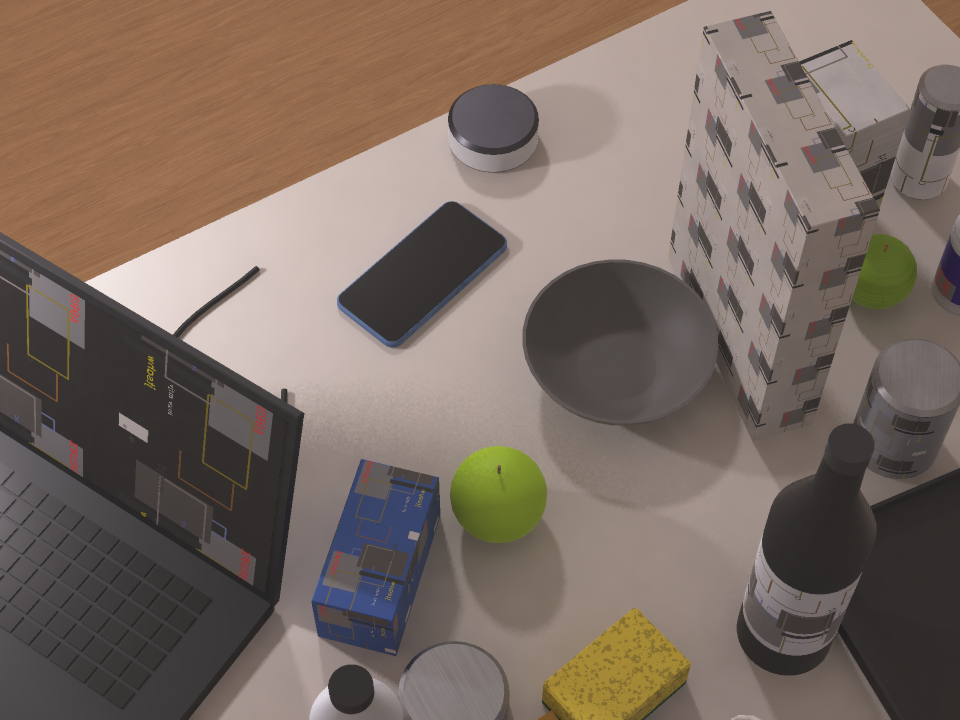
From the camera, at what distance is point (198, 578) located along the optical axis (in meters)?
1.42

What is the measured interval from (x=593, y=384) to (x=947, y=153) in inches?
15.11

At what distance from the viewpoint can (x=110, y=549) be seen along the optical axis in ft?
4.71

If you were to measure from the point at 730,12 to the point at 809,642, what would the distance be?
2.323ft

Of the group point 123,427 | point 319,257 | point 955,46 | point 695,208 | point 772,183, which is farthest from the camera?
point 955,46

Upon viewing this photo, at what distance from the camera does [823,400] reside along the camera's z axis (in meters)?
1.53

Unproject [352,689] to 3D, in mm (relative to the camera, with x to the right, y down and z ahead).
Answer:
(-84, 217, 1168)

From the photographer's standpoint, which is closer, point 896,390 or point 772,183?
point 772,183

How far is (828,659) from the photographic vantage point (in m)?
1.40

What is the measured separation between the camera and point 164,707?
1364mm

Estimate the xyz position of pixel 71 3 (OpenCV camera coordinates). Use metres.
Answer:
(-0.617, -0.538, 2.674)

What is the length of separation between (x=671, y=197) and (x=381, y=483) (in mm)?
430

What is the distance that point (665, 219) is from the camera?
1.63 metres

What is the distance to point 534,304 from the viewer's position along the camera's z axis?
1.52 metres

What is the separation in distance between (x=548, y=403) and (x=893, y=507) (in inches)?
11.87

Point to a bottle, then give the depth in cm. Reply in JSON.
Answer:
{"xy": [810, 560], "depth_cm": 123.1}

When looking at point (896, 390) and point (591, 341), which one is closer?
point (896, 390)

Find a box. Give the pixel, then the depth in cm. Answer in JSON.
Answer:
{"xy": [377, 557], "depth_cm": 137.1}

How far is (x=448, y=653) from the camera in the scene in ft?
4.47
